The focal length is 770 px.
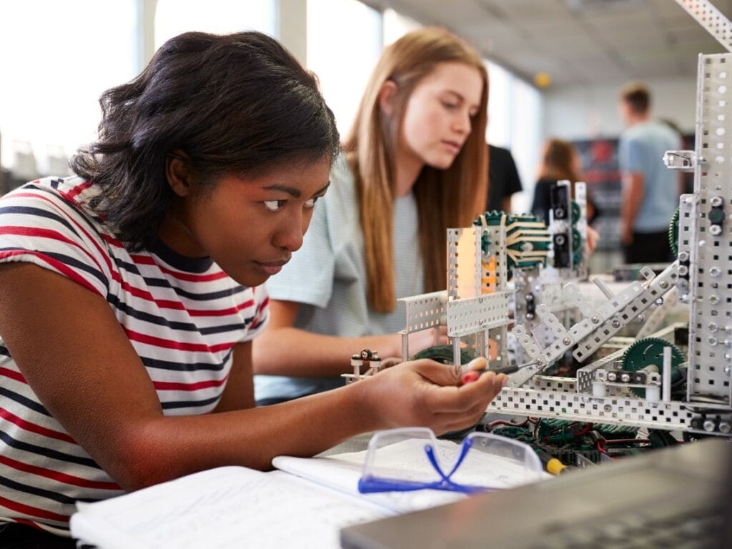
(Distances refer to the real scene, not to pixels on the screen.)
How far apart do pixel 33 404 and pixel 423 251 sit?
1060mm

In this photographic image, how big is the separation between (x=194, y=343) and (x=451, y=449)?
0.42 metres

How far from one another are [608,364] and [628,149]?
472cm

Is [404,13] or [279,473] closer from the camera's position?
[279,473]

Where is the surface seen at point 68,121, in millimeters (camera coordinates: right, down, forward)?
(-1248, -641, 3227)

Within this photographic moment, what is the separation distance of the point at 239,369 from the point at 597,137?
8.74 meters

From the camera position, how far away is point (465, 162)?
1.89 meters

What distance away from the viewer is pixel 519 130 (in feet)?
32.6

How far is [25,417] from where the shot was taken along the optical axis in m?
0.93

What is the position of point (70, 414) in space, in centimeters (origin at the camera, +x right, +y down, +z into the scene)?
(-31, 15, 82)

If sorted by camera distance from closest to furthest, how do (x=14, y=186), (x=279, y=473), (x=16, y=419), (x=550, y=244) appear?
1. (x=279, y=473)
2. (x=16, y=419)
3. (x=550, y=244)
4. (x=14, y=186)

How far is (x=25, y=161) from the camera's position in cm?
291

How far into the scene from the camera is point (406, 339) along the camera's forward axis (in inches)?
42.2

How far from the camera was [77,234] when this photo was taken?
36.4 inches

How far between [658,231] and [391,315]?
407 cm

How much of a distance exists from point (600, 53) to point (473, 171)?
23.2 ft

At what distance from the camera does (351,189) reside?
176 centimetres

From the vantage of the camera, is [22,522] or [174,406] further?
[174,406]

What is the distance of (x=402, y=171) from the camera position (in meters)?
1.86

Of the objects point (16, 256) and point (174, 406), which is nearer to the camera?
point (16, 256)

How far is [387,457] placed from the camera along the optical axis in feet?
2.60

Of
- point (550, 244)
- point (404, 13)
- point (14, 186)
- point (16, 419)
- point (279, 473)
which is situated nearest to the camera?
point (279, 473)

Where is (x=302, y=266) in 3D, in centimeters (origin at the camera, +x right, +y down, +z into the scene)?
(-13, -2, 162)
